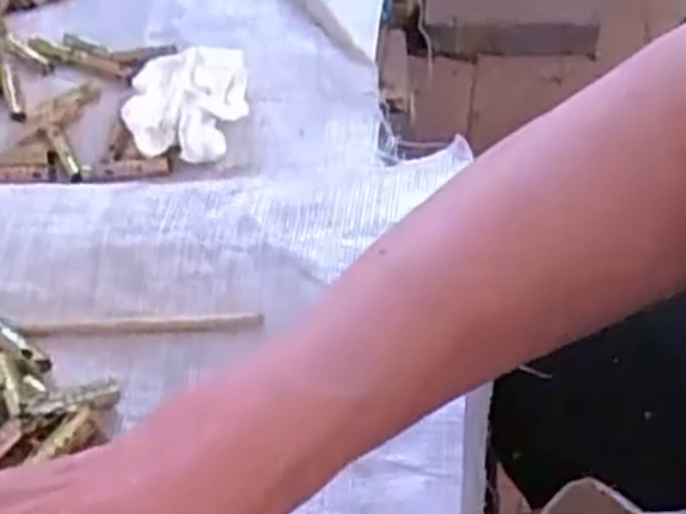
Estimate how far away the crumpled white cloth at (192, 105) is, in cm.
49.2
